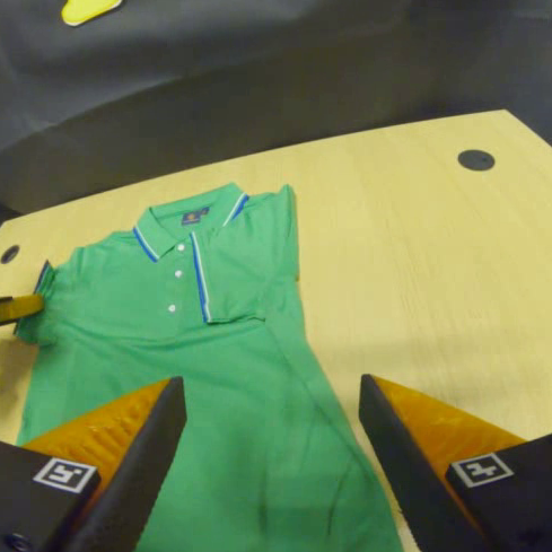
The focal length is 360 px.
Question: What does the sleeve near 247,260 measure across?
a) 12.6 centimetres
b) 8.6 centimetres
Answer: a

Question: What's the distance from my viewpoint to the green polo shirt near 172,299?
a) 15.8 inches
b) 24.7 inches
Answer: a

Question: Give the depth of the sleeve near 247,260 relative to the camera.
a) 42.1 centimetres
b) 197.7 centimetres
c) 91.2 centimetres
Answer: a

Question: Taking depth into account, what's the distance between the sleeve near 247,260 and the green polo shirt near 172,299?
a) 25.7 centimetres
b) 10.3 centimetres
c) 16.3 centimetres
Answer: b

